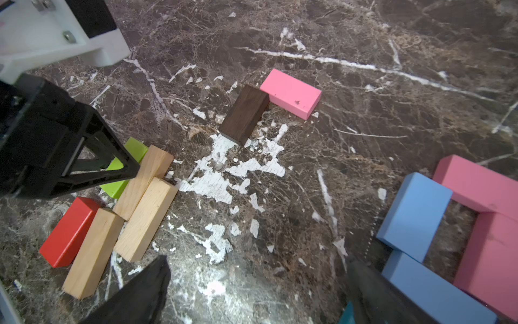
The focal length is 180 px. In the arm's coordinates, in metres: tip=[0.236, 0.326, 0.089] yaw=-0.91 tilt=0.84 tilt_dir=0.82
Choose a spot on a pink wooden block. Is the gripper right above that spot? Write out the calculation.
Pink wooden block: pixel (292, 93)
Spot straight below the gripper: (271, 253)
Offset right in the picture ≈ 0.027 m
Offset up in the picture ≈ 0.145 m
Picture right, in the arm's axes = (cos(yaw), sin(yaw)) = (cos(-0.91), sin(-0.91)) = (0.614, -0.790)
Picture up, in the arm's axes = (-sin(yaw), cos(yaw)) = (0.790, 0.614)
Move = offset right × picture right + offset up × picture up = 0.027 × (0.614, -0.790) + 0.145 × (0.790, 0.614) = (0.131, 0.068) m
New position = tip + move = (0.236, 0.326) + (0.131, 0.068) = (0.367, 0.394) m
Distance to move = √(0.131² + 0.068²) = 0.148 m
Lined up (within 0.02 m)? 0.148 ≥ 0.02, so no
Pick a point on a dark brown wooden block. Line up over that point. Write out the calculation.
Dark brown wooden block: pixel (252, 101)
Spot straight below the gripper: (271, 253)
Offset right in the picture ≈ -0.016 m
Offset up in the picture ≈ 0.141 m
Picture right, in the arm's axes = (cos(yaw), sin(yaw)) = (cos(-0.91), sin(-0.91)) = (0.614, -0.790)
Picture up, in the arm's axes = (-sin(yaw), cos(yaw)) = (0.790, 0.614)
Move = offset right × picture right + offset up × picture up = -0.016 × (0.614, -0.790) + 0.141 × (0.790, 0.614) = (0.102, 0.099) m
New position = tip + move = (0.236, 0.326) + (0.102, 0.099) = (0.338, 0.425) m
Distance to move = √(0.102² + 0.099²) = 0.142 m
Already lined up (within 0.02 m)? 0.142 ≥ 0.02, so no
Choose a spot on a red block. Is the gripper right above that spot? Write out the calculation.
Red block: pixel (60, 249)
Spot straight below the gripper: (271, 253)
Offset right in the picture ≈ -0.216 m
Offset up in the picture ≈ -0.001 m
Picture right, in the arm's axes = (cos(yaw), sin(yaw)) = (cos(-0.91), sin(-0.91)) = (0.614, -0.790)
Picture up, in the arm's axes = (-sin(yaw), cos(yaw)) = (0.790, 0.614)
Move = offset right × picture right + offset up × picture up = -0.216 × (0.614, -0.790) + (-0.001) × (0.790, 0.614) = (-0.133, 0.170) m
New position = tip + move = (0.236, 0.326) + (-0.133, 0.170) = (0.103, 0.496) m
Distance to move = √((-0.133)² + 0.170²) = 0.216 m
Lined up (within 0.02 m)? 0.216 ≥ 0.02, so no
